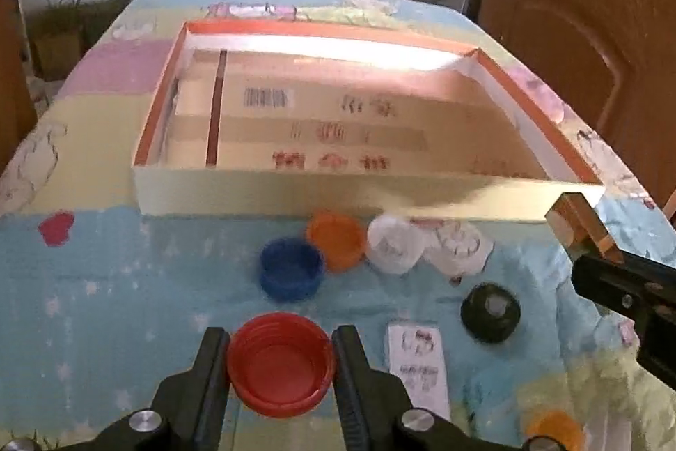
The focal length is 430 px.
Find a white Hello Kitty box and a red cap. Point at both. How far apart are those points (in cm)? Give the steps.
White Hello Kitty box: at (418, 369), depth: about 16.1 cm
Red cap: at (281, 374), depth: about 11.4 cm
Gap in the image plane: about 5.8 cm
Depth gap = 16.1 - 11.4 = 4.7 cm
Distance = sqrt(gap in the image plane^2 + depth gap^2) = sqrt(5.8^2 + 4.7^2) = 7.5 cm
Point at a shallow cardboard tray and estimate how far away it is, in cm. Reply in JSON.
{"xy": [344, 199], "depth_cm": 22.1}
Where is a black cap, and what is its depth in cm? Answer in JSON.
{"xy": [490, 314], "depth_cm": 18.1}
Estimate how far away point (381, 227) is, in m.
0.213
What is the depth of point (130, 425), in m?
0.075
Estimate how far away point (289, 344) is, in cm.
11.8
